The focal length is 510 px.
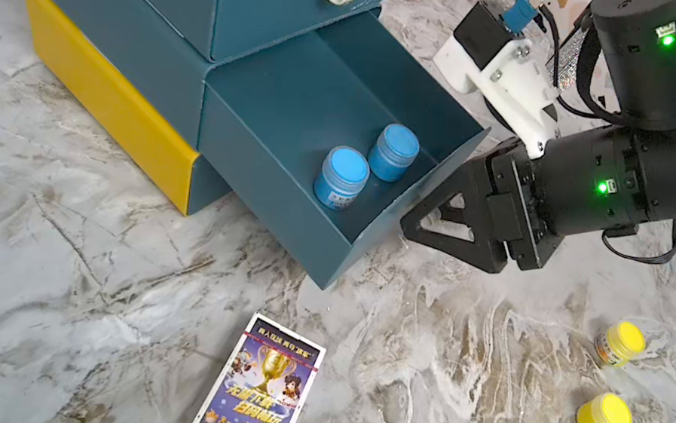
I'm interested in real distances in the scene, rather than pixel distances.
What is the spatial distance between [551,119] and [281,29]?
18.6 cm

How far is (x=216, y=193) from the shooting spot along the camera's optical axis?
43.6 cm

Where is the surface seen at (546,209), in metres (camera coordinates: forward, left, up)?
(0.290, -0.125, 0.001)

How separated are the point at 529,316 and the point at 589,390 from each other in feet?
0.276

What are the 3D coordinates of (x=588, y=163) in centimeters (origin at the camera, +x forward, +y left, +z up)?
(27.0, -14.1, 2.4)

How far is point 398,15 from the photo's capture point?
28.60 inches

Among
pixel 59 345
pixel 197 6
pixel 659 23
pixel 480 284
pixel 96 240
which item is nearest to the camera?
pixel 659 23

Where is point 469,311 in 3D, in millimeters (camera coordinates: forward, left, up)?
(465, -126, -89)

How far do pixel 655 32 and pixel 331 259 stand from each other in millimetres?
205

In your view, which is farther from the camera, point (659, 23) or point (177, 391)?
point (177, 391)

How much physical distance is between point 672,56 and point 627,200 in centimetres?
8.1

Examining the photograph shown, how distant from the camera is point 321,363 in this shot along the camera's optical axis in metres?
0.395

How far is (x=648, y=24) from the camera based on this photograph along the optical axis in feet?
0.664

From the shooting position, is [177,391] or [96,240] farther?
[96,240]

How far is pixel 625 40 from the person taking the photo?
8.35 inches

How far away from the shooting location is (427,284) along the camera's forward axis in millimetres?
468

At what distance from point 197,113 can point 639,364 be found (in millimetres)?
482

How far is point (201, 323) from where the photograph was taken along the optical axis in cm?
38.5

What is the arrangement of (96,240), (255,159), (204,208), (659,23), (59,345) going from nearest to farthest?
1. (659,23)
2. (255,159)
3. (59,345)
4. (96,240)
5. (204,208)

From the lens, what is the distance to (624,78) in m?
0.224

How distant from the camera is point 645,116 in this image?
0.228 metres

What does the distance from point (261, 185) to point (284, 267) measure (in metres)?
0.116

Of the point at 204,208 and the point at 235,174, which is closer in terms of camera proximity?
the point at 235,174
